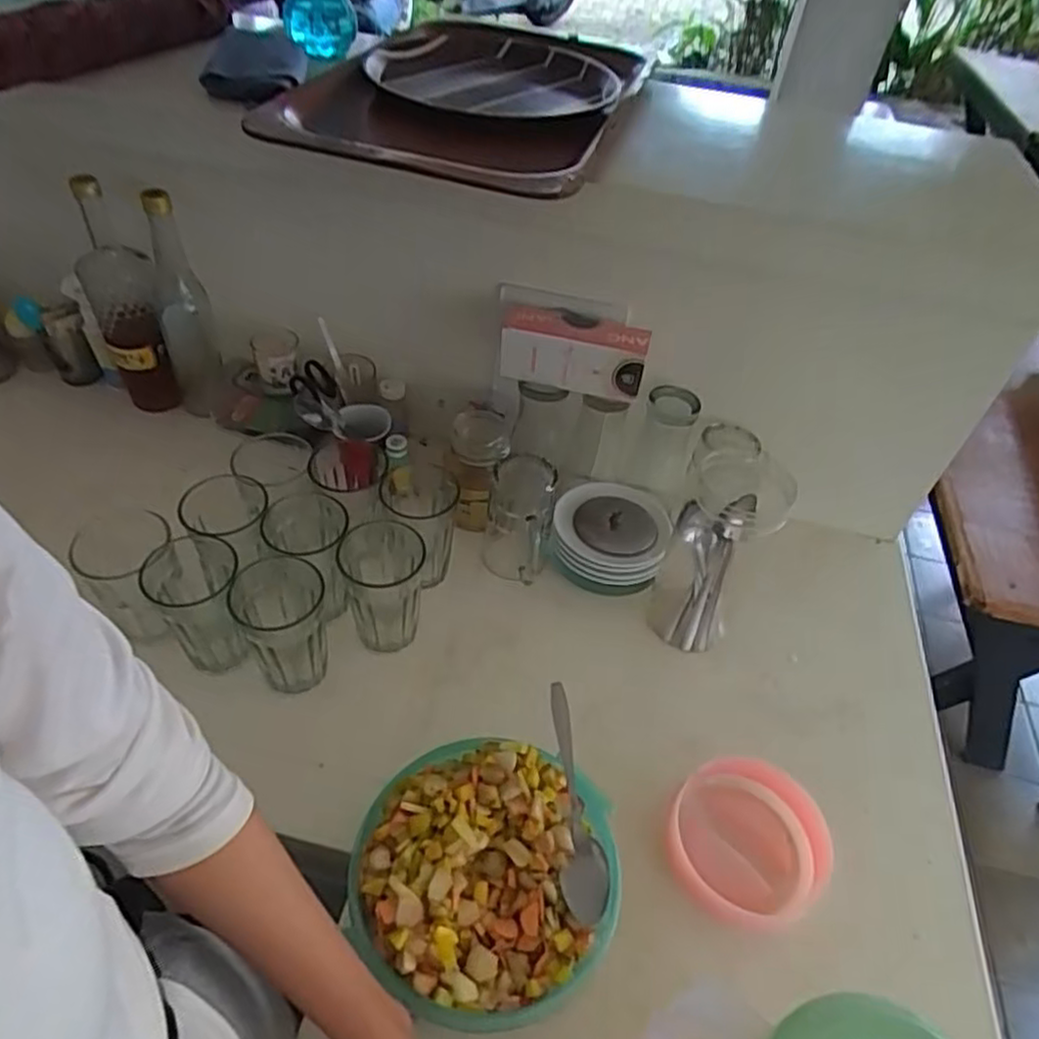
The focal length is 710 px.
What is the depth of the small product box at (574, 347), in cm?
75.2
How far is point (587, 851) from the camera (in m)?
0.543
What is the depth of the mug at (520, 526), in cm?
76.0
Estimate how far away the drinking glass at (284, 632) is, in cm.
64.3
